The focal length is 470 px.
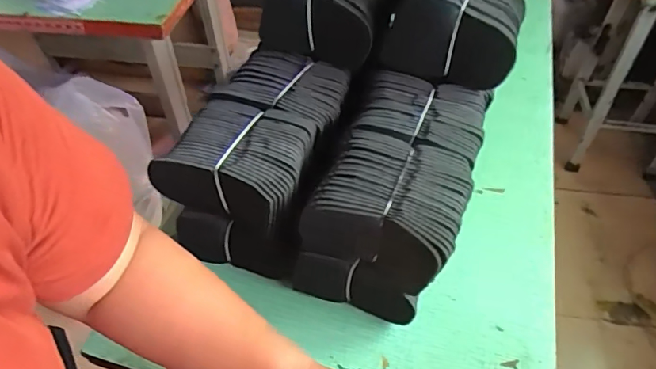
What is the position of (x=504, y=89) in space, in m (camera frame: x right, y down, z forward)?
(0.320, -0.172, 0.859)

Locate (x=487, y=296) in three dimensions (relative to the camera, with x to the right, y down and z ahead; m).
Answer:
(0.199, 0.140, 0.591)

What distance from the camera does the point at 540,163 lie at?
2.399 feet

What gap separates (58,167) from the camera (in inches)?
10.50

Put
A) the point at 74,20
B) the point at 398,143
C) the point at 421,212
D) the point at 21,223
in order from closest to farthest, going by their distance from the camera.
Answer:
the point at 21,223 → the point at 421,212 → the point at 398,143 → the point at 74,20

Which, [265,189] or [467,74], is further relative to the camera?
[467,74]

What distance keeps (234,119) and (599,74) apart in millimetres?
1651

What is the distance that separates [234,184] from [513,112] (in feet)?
1.858

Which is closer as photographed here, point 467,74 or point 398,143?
point 398,143

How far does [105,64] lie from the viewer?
1.929 metres

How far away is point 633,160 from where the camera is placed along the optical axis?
1637 mm

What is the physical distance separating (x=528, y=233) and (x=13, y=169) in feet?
1.988

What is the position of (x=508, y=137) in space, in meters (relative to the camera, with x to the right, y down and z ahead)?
(0.300, -0.079, 0.788)

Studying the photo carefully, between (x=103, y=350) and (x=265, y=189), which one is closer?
(x=265, y=189)

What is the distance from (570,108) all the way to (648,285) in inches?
28.79

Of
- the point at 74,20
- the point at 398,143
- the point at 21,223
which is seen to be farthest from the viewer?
the point at 74,20

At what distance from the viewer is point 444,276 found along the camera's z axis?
0.608m

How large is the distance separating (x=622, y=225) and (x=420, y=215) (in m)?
1.377

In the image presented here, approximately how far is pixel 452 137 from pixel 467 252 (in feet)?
0.621

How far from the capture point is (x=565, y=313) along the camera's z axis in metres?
1.366

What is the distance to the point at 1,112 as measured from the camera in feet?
0.761

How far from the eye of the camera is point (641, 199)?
1595 millimetres

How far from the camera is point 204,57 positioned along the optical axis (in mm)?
1827
